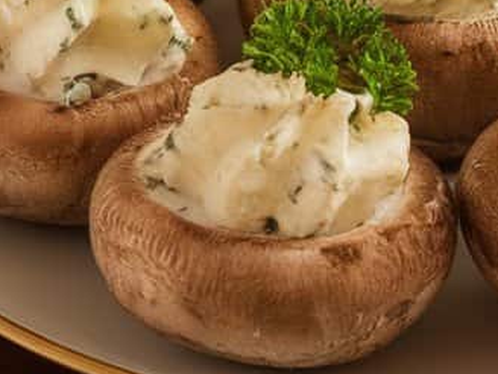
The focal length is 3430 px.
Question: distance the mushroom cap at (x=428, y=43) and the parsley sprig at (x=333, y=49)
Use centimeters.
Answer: around 2.4 centimeters

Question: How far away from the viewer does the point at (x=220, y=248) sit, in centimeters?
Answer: around 47.8 centimeters

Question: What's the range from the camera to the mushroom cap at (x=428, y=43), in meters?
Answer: around 0.515 meters

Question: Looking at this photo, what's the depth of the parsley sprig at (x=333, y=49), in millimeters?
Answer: around 495 millimeters

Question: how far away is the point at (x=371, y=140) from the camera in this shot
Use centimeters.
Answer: around 48.7 centimeters

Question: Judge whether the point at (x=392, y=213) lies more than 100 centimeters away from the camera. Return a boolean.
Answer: false

